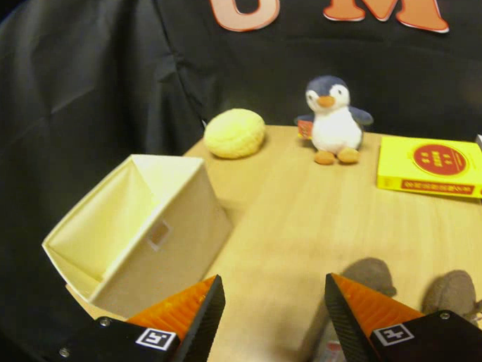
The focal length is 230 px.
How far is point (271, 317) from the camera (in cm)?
27.7
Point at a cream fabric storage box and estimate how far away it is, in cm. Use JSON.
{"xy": [144, 232], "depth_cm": 22.1}
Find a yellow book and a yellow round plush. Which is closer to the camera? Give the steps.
Yellow book: pixel (436, 167), depth ≈ 38.8 cm
Yellow round plush: pixel (234, 133), depth ≈ 55.8 cm
Compare the depths: 38.8 < 55.8
Answer: yellow book
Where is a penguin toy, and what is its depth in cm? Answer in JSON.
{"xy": [334, 121], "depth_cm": 49.8}
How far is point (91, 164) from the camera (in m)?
0.72
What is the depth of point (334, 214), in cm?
41.4
